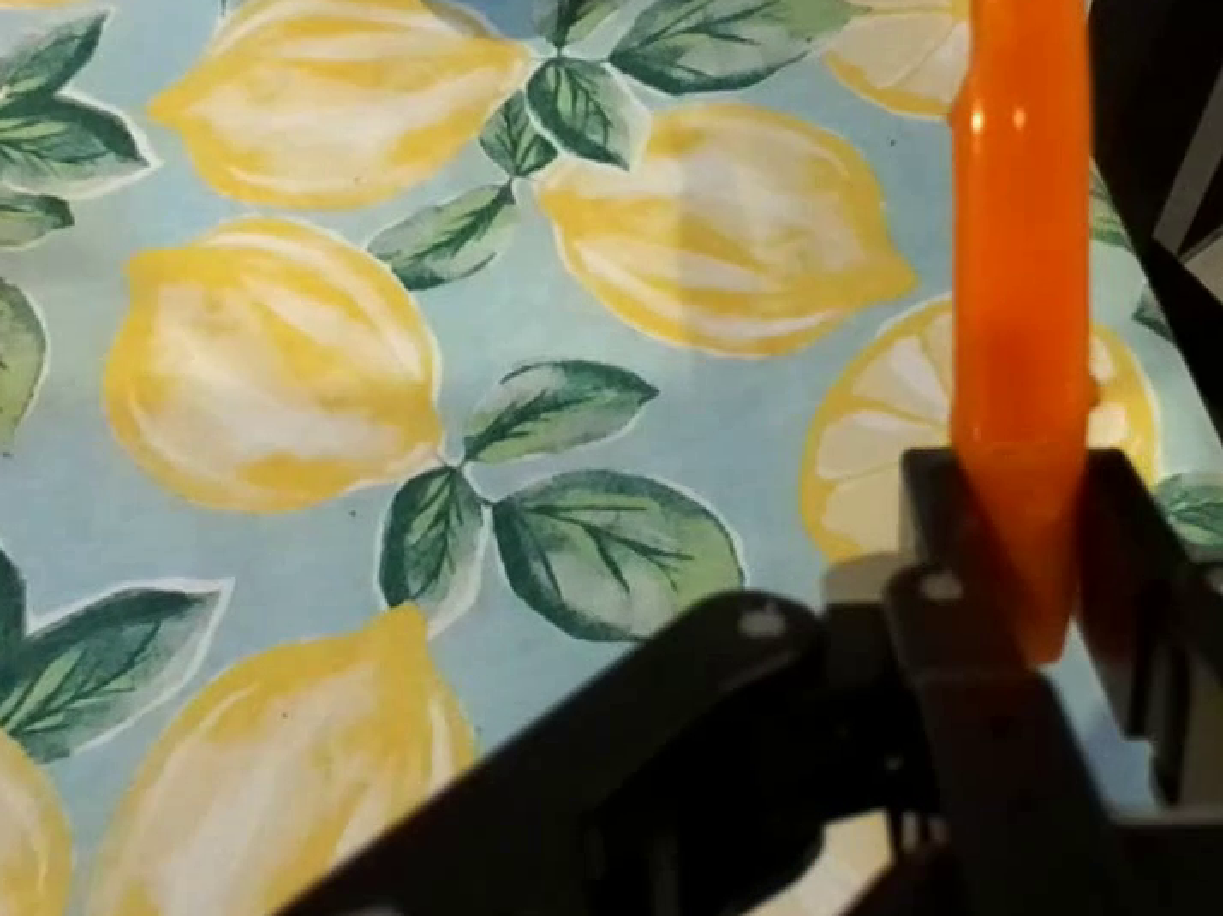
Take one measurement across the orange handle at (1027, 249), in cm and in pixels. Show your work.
Physical size ≈ 1.6 cm
Endpoints: (956, 249), (1088, 249)
Size in the image = 1088 − 956 = 132 px
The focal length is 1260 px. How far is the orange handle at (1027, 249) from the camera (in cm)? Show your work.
Distance from the camera = focal length × physical size ÷ size in the image = 1260 × 1.6 ÷ 132 = 15.3 cm
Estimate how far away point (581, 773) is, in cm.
9.9
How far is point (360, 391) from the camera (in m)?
0.28
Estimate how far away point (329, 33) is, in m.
0.32
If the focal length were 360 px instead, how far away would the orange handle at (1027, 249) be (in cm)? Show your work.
Distance from the camera = focal length × physical size ÷ size in the image = 360 × 1.6 ÷ 132 = 4.4 cm
